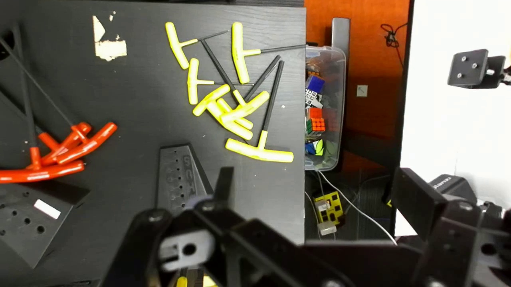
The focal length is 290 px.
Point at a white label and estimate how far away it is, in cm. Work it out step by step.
Location: (41, 205)
Edge pixels: (35, 202), (58, 216)
Span in the image = sqrt((58 - 35)^2 + (216 - 202)^2) = 27 px
Physical span ≈ 4.4 cm
Distance from the camera = focal length * physical span / span in the image = 290 * 4.4 / 27 = 47.3 cm
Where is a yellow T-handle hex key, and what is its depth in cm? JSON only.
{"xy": [258, 152], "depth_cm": 55.1}
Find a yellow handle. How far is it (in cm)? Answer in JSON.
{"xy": [176, 46], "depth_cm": 50.5}
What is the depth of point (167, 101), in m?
0.529
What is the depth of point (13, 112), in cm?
49.3
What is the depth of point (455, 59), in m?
0.682
